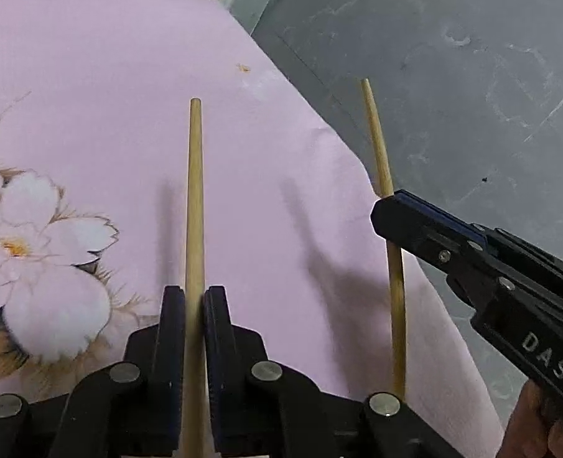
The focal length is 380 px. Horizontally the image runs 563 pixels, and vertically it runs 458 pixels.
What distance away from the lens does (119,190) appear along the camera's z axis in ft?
0.65

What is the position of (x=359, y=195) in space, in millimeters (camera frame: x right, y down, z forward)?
(65, -27, 312)

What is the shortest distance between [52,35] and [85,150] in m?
0.12

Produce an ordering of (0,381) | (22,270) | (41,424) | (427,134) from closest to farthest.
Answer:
(41,424) → (0,381) → (22,270) → (427,134)

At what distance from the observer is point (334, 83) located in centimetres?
73.8

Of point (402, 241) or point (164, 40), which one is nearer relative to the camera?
point (402, 241)

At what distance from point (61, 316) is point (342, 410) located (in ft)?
0.43

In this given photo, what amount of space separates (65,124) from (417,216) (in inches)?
7.89

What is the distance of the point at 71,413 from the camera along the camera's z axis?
0.06 meters

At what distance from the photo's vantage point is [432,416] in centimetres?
24.0

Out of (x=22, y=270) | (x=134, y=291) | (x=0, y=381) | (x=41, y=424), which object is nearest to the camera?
(x=41, y=424)

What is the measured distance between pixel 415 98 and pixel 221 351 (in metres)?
0.65

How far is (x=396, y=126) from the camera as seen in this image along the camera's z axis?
66.9 cm

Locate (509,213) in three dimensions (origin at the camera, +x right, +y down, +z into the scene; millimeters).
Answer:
(384, -17, 555)

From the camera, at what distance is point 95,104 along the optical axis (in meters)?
0.22

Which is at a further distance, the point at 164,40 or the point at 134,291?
the point at 164,40

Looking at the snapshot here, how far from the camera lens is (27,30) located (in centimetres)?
20.9

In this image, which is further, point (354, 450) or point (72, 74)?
point (72, 74)

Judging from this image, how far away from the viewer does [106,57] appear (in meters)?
0.24

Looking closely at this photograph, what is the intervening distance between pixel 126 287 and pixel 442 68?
2.000ft

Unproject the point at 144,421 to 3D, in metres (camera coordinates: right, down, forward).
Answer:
(-0.026, 0.041, 0.069)

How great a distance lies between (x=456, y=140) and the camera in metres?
0.59

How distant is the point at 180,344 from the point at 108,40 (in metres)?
0.26
